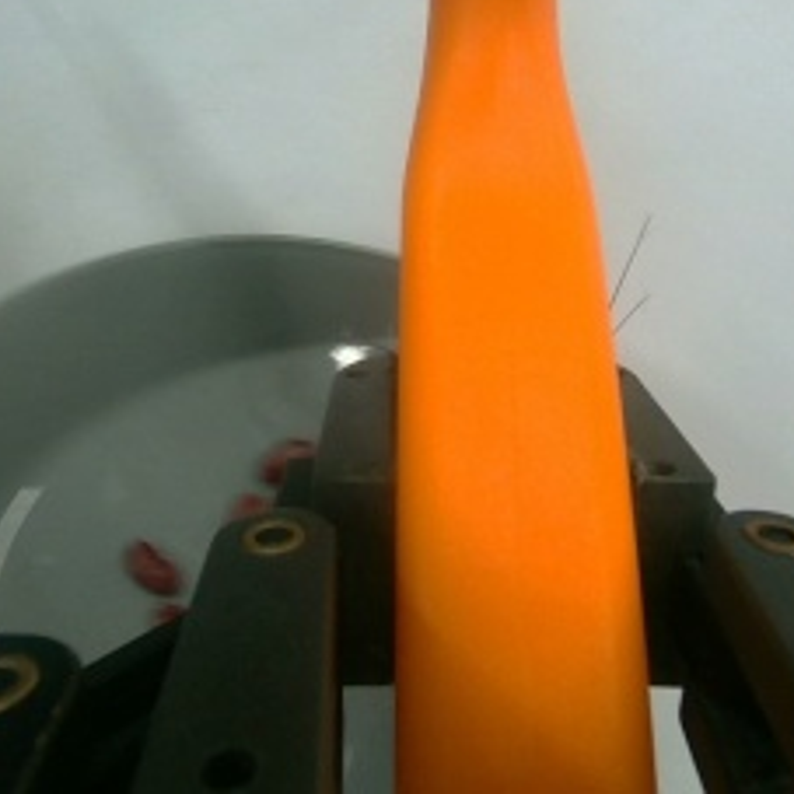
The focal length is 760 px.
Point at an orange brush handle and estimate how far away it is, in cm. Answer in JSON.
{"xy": [522, 697], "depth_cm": 6.6}
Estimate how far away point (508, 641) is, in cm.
6.8
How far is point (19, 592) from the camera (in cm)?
18.4
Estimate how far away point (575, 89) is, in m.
0.25
